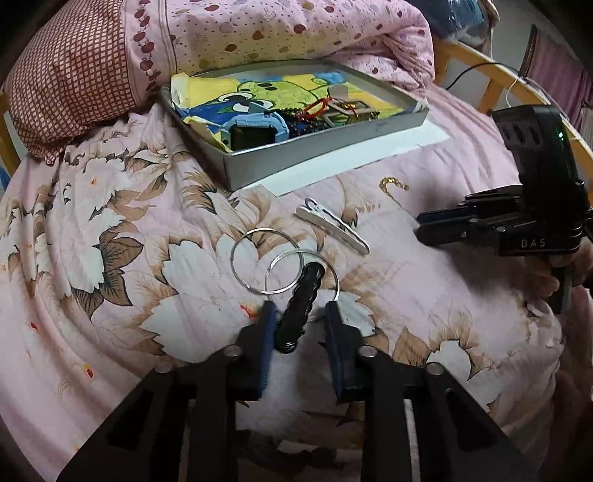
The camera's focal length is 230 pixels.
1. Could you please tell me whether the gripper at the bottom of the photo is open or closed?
It is open.
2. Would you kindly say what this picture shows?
It shows a black gripper reaching toward a twisted black object and two metal rings on a floral bedspread, with a tray of small items behind them.
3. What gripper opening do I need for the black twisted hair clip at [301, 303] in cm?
Maybe 1.3 cm.
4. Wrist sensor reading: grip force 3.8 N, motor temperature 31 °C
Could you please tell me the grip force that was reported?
3.8 N
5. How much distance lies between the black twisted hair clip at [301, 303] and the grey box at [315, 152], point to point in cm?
It comes to 13.9 cm.
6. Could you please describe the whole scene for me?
A bed is covered with a pink floral bedspread, on which two silvery rings, a twisted black object, a pale clip and a small gold-coloured item are lying. Behind them is a grey tray with a colourful cartoon print and assorted small items, next to some patterned pink bedding. One black gripper reaches in from the bottom, and a hand holds another black device marked DAS at the right.
